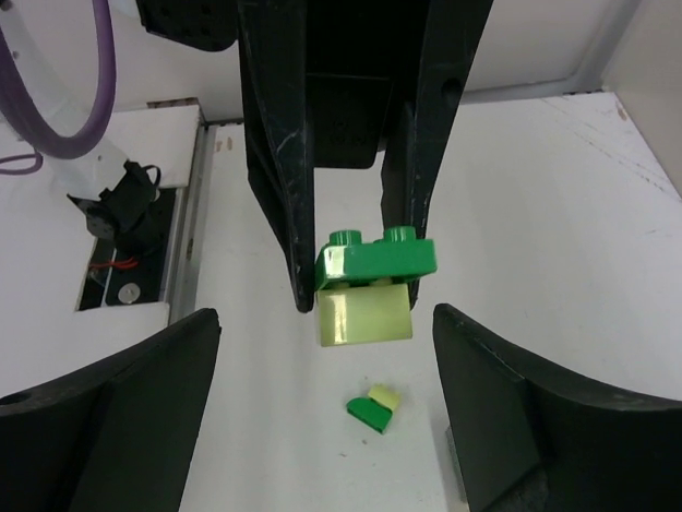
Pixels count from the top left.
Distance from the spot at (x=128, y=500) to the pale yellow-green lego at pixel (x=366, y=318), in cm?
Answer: 8.5 cm
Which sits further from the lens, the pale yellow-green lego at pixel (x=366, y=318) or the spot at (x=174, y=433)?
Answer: the pale yellow-green lego at pixel (x=366, y=318)
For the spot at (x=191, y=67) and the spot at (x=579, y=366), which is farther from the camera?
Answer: the spot at (x=191, y=67)
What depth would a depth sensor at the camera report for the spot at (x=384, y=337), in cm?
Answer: 14.7 cm
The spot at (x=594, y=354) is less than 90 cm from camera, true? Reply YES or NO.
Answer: YES
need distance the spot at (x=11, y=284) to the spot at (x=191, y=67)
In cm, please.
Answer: 44.7 cm
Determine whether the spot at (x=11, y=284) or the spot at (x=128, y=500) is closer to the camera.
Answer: the spot at (x=128, y=500)
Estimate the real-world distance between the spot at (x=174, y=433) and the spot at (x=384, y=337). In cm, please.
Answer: 7.1 cm
